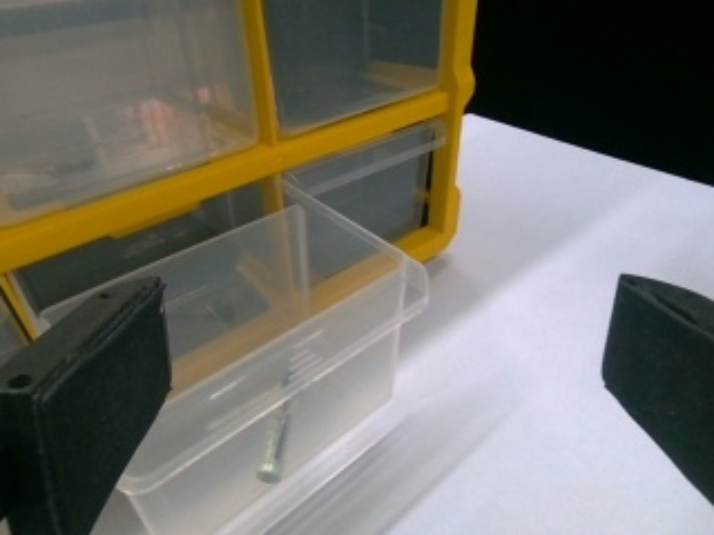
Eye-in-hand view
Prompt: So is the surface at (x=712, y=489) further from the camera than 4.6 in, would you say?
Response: no

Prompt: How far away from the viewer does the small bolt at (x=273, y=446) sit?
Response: 19.3 cm

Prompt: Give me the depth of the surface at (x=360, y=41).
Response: 23.9 cm

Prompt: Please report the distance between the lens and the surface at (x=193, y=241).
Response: 23.1 cm

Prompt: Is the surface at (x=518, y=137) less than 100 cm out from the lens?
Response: yes

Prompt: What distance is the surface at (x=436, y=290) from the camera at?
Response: 32.9 cm

